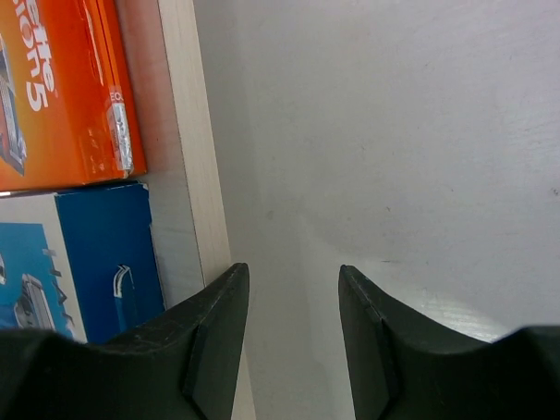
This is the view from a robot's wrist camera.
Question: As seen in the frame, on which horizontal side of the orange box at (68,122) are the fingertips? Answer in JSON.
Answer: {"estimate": "right"}

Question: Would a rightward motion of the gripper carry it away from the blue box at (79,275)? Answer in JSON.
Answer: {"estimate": true}

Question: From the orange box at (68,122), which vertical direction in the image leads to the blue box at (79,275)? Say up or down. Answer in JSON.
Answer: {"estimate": "down"}

